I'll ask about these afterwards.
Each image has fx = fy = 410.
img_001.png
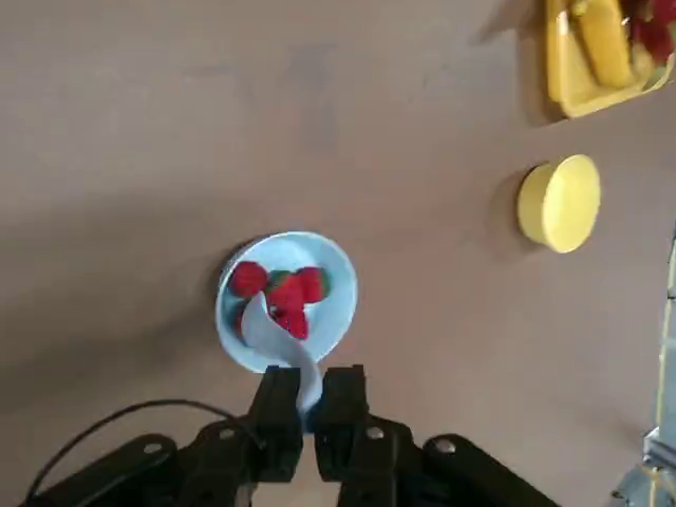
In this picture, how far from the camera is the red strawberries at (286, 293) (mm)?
330 mm.

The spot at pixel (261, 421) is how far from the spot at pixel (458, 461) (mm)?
53 mm.

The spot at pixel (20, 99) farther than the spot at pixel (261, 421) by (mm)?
142 mm.

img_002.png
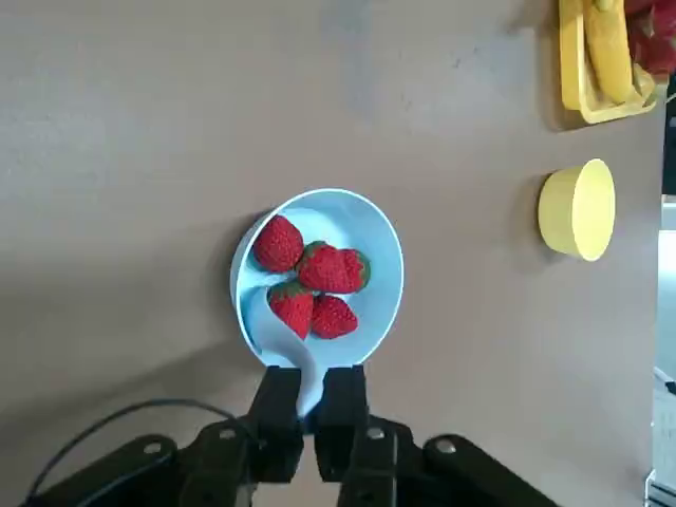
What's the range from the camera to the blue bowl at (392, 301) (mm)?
287 mm.

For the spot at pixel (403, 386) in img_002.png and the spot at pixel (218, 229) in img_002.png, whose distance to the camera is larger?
The spot at pixel (403, 386) in img_002.png.

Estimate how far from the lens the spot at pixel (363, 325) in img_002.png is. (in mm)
289 mm.

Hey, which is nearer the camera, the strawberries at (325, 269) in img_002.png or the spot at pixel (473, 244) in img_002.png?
The strawberries at (325, 269) in img_002.png.

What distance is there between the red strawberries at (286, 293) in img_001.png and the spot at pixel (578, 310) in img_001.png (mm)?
529 mm.

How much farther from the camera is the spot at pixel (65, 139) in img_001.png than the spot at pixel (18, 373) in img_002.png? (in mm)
70 mm.

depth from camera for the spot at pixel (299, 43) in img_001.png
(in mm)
335 mm.

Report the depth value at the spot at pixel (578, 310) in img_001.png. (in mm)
645 mm.

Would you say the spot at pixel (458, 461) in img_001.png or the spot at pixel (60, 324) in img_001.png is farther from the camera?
The spot at pixel (60, 324) in img_001.png.

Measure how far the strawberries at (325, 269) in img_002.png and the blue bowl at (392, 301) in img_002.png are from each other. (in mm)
60 mm.

